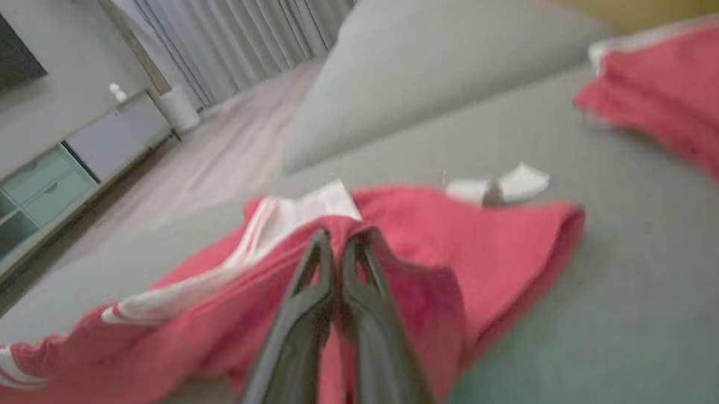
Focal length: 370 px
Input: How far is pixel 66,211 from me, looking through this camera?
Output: Roughly 1.899 meters.
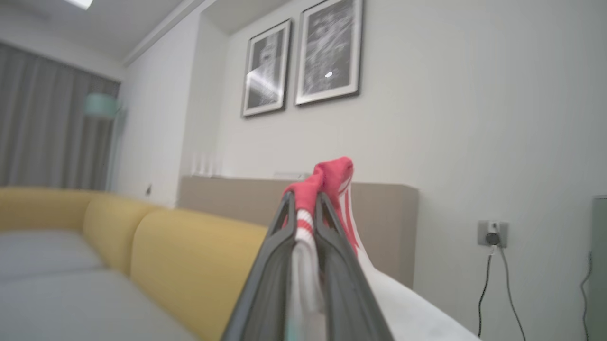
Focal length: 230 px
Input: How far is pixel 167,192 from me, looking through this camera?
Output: Roughly 1.509 meters.
